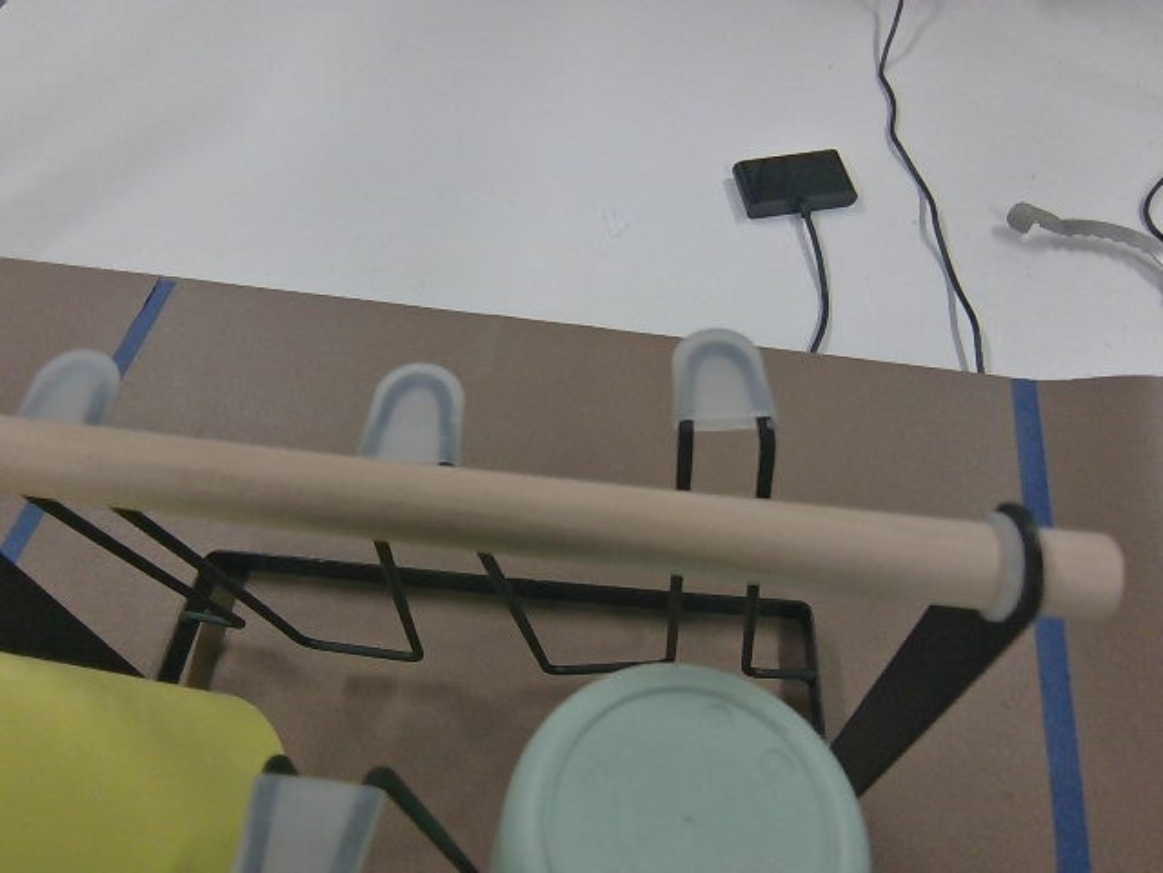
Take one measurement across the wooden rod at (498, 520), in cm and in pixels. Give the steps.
Actual span ≈ 1.2 cm
Opposite edges: (495, 551), (503, 474)
Span in the image = √((503 − 495)² + (551 − 474)²) = 77 px
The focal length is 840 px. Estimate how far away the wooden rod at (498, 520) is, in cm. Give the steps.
Depth = focal length × actual span ÷ span in the image = 840 × 1.2 ÷ 77 = 13.1 cm
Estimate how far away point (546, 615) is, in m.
0.315
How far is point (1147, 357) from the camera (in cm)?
49.0
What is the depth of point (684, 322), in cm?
51.9
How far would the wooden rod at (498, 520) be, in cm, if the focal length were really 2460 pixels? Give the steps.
Depth = focal length × actual span ÷ span in the image = 2460 × 1.2 ÷ 77 = 38.3 cm
